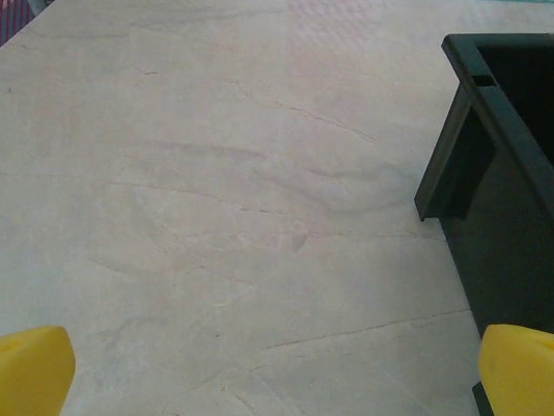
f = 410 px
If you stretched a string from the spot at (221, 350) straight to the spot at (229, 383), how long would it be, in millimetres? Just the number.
13
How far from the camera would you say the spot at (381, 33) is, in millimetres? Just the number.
325
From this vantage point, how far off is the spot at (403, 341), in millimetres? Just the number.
166
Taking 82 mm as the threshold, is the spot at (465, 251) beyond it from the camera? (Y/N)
Y.
